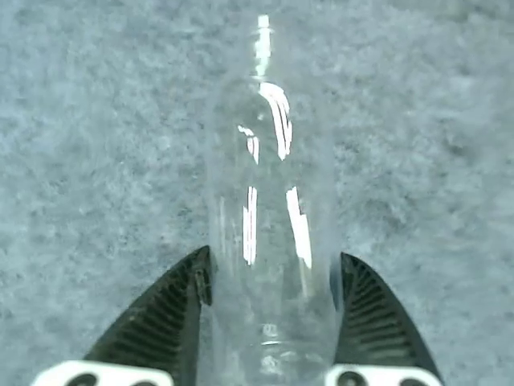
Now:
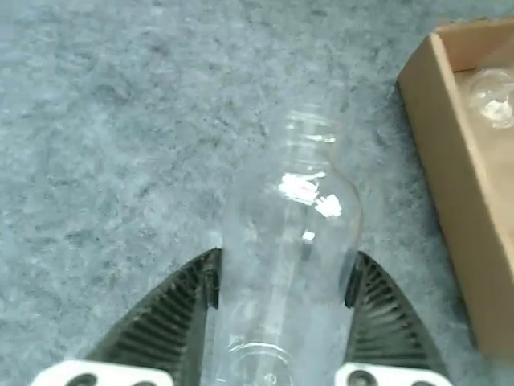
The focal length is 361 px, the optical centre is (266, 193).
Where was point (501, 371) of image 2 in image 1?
out of view
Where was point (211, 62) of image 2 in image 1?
out of view
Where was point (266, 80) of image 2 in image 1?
out of view
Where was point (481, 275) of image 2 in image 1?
out of view
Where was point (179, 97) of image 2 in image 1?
[484, 236]
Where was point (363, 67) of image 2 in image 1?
out of view
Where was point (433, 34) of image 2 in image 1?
out of view
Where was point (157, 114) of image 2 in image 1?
[448, 259]
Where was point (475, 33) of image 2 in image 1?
out of view
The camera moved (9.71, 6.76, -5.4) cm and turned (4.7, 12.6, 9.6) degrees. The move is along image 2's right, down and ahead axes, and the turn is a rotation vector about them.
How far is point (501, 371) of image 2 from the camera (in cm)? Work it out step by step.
Match in image 1: out of view, so can't triangulate
Depth by eye ≈ 17.3 cm
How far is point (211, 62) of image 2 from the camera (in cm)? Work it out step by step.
Match in image 1: out of view, so can't triangulate
Depth by eye ≈ 20.3 cm
